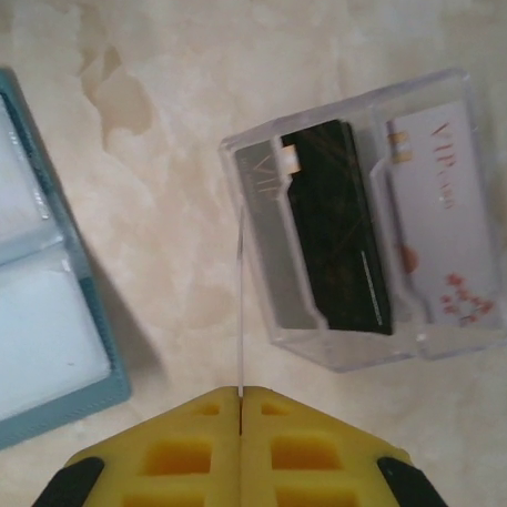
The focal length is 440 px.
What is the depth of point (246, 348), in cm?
21.8
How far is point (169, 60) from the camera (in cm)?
19.6
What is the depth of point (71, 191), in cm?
20.0
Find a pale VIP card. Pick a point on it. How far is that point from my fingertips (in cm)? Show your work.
Where the fingertips would meet: pixel (242, 410), depth ≈ 9.3 cm
Pale VIP card: pixel (447, 254), depth ≈ 16.8 cm
Forward = object depth - fingertip depth = 16.8 - 9.3 = 7.5 cm
Right of the fingertips ≈ 8.0 cm
Down from the fingertips ≈ -3.2 cm
Straight-line distance = √(forward² + right² + down²) = √(7.5² + 8.0² + (-3.2)²) = 11.4 cm
